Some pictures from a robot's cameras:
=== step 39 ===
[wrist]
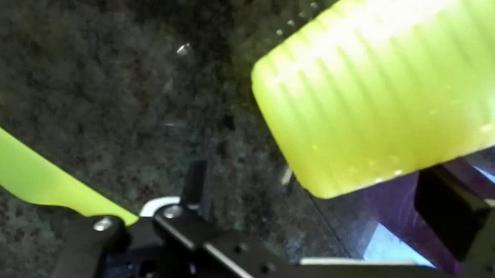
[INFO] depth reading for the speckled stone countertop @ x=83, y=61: 153 millimetres
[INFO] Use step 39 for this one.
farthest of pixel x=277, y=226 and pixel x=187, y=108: pixel x=277, y=226
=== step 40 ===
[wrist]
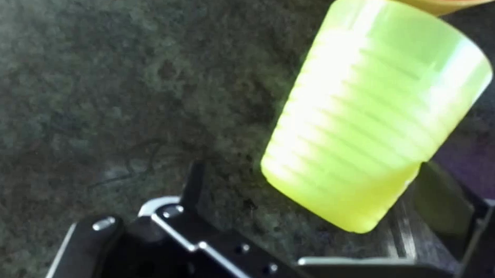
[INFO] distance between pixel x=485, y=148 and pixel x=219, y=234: 182 millimetres
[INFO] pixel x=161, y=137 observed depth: 205 millimetres
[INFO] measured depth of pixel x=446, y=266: 207 millimetres
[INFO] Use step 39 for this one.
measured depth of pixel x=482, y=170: 200 millimetres
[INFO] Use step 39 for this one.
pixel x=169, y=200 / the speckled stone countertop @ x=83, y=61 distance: 69 millimetres
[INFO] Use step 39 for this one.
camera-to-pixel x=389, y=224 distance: 202 millimetres
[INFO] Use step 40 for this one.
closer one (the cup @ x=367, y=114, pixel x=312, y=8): the cup @ x=367, y=114
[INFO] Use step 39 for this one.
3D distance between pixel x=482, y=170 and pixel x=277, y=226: 109 millimetres
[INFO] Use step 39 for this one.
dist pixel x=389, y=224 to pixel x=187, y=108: 120 millimetres
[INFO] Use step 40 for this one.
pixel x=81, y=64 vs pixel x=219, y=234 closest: pixel x=219, y=234
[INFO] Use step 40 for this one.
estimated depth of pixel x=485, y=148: 215 millimetres
